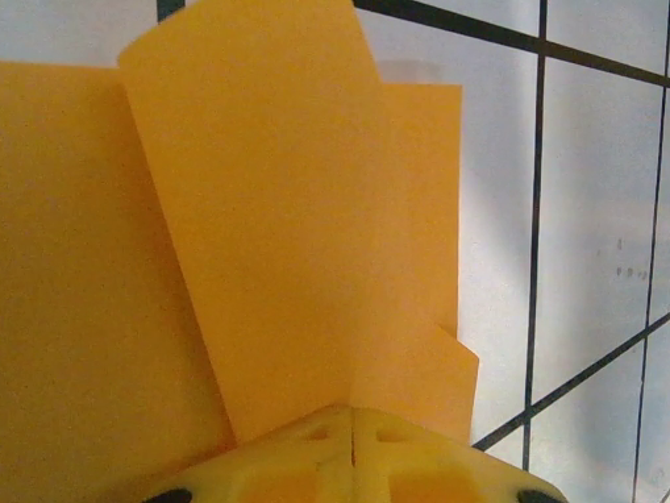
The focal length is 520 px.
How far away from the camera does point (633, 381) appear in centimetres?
21.0

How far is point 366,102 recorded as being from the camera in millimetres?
82

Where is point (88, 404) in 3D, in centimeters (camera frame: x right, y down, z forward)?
(-3.1, 1.9, 6.6)

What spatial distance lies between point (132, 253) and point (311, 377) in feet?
0.12

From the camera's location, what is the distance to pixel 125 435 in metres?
0.07

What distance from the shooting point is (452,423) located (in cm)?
11.9

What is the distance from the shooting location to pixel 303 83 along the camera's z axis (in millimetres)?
74

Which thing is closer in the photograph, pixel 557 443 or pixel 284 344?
pixel 284 344

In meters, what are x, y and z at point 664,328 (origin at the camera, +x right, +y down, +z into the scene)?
(0.147, 0.034, 0.231)

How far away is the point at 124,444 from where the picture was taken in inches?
2.73

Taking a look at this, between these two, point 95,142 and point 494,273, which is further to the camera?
point 494,273

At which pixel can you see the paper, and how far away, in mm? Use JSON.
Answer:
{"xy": [287, 228], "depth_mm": 78}

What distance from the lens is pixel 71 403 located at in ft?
0.21

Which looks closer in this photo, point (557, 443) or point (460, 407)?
point (460, 407)

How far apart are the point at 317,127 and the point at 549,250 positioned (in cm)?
9.5

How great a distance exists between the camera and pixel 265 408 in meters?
0.08

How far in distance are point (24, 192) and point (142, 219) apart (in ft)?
0.05

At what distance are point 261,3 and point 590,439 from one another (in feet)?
0.60
